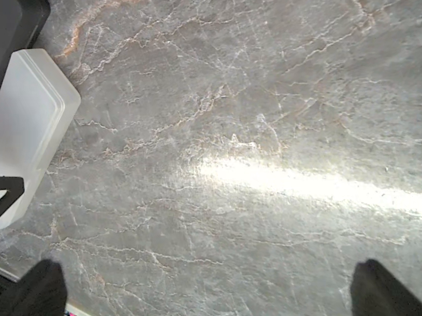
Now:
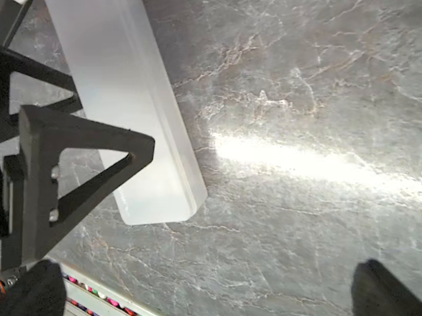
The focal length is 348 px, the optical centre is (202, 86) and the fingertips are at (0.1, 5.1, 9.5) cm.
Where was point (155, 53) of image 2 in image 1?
[138, 102]
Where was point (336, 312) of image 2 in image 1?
out of view
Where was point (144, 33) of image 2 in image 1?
[127, 85]
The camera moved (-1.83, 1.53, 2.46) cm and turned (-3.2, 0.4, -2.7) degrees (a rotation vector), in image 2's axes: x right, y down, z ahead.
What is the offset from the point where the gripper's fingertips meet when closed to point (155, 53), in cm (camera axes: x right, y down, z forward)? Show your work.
Same point in image 1: (138, 102)
Lens distortion: small, but non-square pixels can throw off triangulation
Depth ≈ 23.8 cm
Right of the camera ≈ -3.2 cm
Down from the camera ≈ -2.1 cm
Offset = (right, down, depth) − fingertips = (-3.2, -2.1, 23.8) − (0.1, 5.1, 9.5) = (-3.3, -7.2, 14.3) cm
Is that point where the fingertips would close? no
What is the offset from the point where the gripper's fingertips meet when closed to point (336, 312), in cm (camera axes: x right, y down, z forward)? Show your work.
Same point in image 1: out of view, so can't triangulate
Depth ≈ 22.1 cm
Right of the camera ≈ 8.5 cm
Down from the camera ≈ 13.4 cm
Offset = (right, down, depth) − fingertips = (8.5, 13.4, 22.1) − (0.1, 5.1, 9.5) = (8.4, 8.3, 12.6) cm
Is that point where the fingertips would close? no
